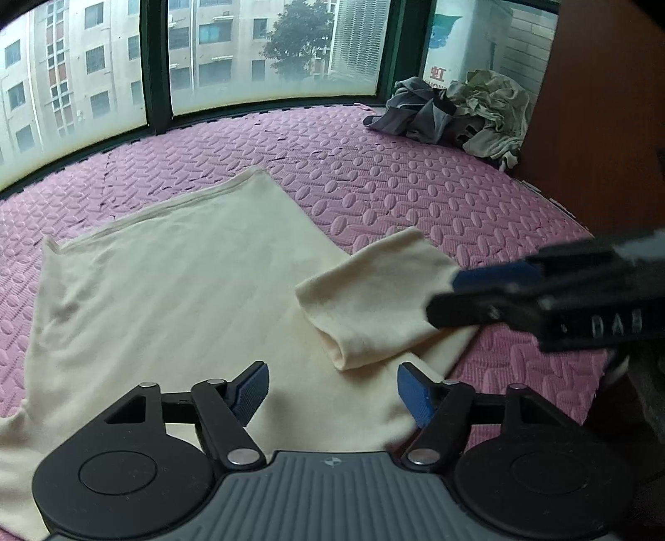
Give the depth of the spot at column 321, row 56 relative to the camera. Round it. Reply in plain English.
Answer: The distance between the lens and the spot at column 321, row 56 is 60 centimetres.
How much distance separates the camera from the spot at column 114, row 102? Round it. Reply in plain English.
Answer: The spot at column 114, row 102 appears at a camera distance of 42 centimetres.
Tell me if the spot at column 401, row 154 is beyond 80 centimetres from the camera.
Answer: no
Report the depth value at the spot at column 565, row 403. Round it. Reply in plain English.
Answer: The camera sees the spot at column 565, row 403 at a depth of 17 centimetres.
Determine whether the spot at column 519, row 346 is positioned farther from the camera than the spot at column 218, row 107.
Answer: no
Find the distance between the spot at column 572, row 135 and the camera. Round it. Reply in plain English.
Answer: The camera's distance to the spot at column 572, row 135 comes out to 34 centimetres.
